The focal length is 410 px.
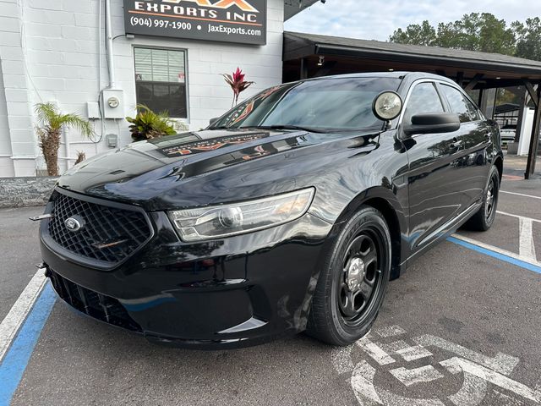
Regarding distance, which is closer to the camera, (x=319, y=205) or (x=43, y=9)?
(x=319, y=205)

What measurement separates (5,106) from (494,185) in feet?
26.6

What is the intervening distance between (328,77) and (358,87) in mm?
411

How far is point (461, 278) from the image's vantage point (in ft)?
11.3

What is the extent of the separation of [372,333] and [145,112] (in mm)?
6778

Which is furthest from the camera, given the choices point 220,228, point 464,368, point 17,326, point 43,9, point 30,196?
point 43,9

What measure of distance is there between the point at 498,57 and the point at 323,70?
6.07m

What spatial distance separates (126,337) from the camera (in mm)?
2436

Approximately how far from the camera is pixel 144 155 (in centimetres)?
245

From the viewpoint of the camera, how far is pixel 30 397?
1946 millimetres

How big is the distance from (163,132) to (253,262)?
20.3ft

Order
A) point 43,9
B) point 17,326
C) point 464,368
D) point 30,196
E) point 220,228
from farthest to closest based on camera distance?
point 43,9, point 30,196, point 17,326, point 464,368, point 220,228

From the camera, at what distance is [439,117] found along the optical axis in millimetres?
2703

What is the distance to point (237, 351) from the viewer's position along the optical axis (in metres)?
2.32

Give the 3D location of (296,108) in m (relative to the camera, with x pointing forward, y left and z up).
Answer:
(3.25, -0.21, 0.75)

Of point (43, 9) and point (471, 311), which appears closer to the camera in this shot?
point (471, 311)

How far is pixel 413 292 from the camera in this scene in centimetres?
317

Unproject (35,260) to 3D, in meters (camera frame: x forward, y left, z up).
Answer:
(3.79, 2.19, -0.54)

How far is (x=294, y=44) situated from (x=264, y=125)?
586 cm

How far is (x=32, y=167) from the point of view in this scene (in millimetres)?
7605

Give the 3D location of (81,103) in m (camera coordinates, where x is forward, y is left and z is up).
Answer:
(7.85, 3.65, 1.92)

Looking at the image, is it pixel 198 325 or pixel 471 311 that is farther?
pixel 471 311

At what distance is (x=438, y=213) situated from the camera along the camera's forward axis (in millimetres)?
3217
